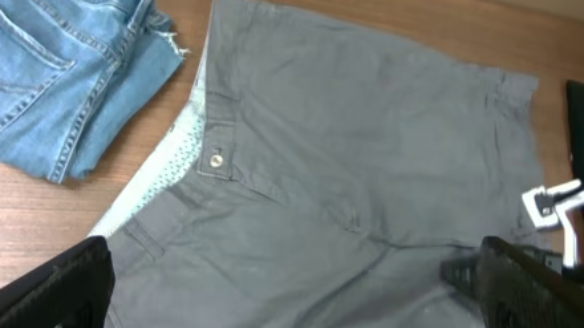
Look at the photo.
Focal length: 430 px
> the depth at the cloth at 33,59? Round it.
about 43 cm
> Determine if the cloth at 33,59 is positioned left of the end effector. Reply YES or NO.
YES
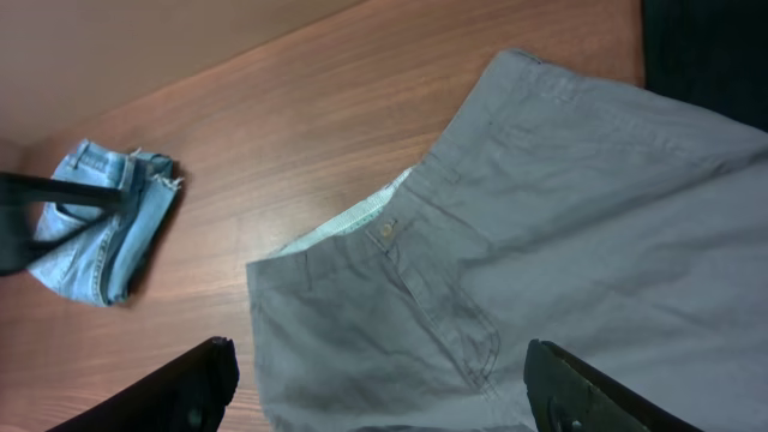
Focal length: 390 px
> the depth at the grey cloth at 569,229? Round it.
about 37 cm
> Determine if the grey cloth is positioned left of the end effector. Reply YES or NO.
NO
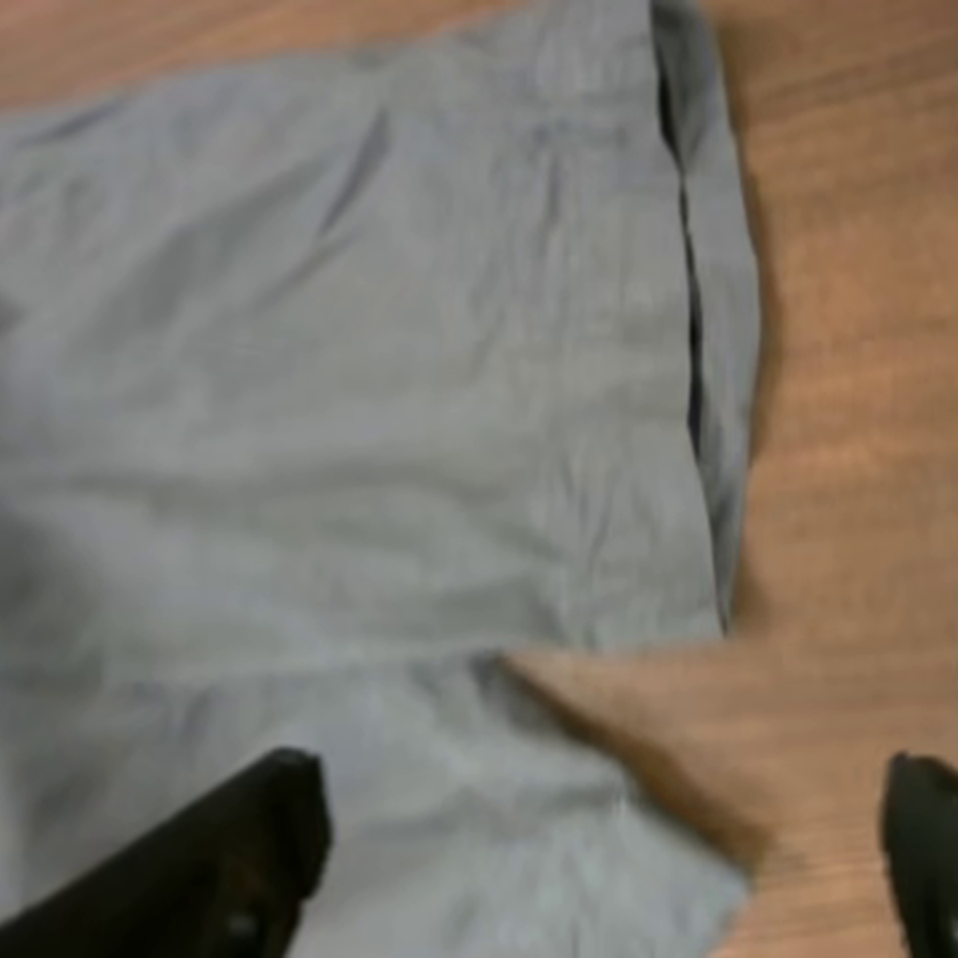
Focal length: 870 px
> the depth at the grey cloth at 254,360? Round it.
about 41 cm
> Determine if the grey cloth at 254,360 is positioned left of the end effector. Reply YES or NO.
YES
